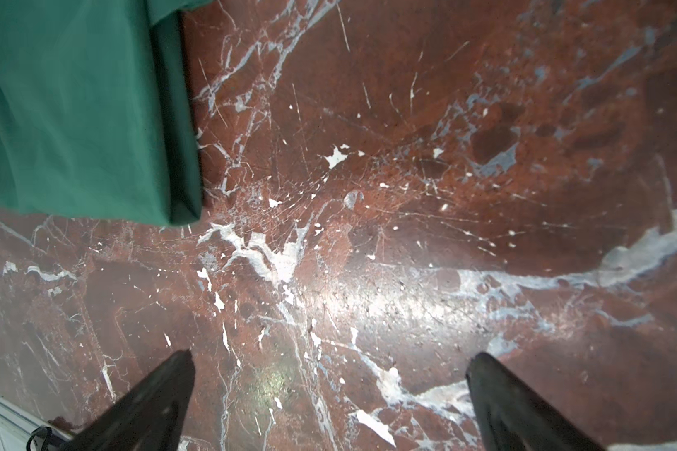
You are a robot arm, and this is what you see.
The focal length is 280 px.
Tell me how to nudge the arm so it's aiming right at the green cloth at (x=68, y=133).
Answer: 7.9in to the left, 1.4in up
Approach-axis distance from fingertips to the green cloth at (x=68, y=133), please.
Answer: 6.3in
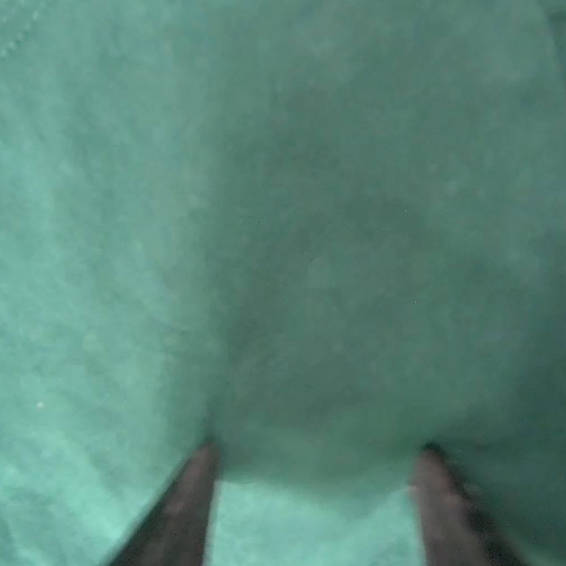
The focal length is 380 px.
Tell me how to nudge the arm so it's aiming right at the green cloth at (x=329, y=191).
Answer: 0.2in to the right, 2.4in up
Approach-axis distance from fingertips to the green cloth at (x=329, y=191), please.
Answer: 0.6in
